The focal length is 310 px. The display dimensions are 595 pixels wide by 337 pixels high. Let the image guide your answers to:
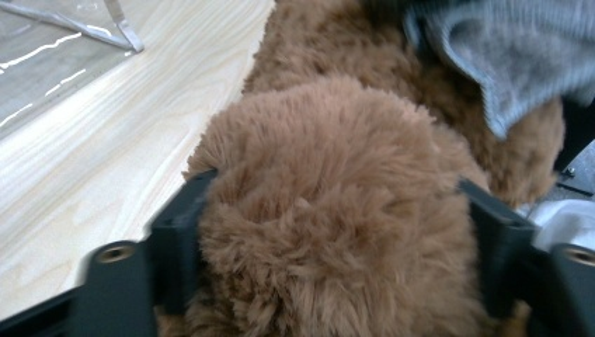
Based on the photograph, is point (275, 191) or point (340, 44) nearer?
point (275, 191)

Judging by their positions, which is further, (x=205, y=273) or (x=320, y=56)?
(x=320, y=56)

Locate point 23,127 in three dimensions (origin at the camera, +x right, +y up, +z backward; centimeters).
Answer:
(-19.6, 3.0, -21.5)

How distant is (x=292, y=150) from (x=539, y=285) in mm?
63

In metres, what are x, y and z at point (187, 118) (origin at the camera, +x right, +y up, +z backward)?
(-0.087, 0.039, -0.240)

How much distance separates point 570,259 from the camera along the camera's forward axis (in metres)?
0.06

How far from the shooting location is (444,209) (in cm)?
7.7

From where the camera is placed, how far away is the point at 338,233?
0.232ft

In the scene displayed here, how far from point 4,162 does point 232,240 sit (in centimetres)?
21.4

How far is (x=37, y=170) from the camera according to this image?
0.20 m

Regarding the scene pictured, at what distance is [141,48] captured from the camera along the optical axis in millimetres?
288

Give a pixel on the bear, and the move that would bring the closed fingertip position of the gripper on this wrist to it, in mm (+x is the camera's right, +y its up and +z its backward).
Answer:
(330,232), offset (-2, -7, 42)

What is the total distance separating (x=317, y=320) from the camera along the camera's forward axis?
64 mm

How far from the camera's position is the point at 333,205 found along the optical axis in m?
0.07

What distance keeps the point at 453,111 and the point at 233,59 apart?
23.5 cm

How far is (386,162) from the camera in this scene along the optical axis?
7.9 cm

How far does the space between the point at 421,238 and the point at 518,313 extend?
2.7cm
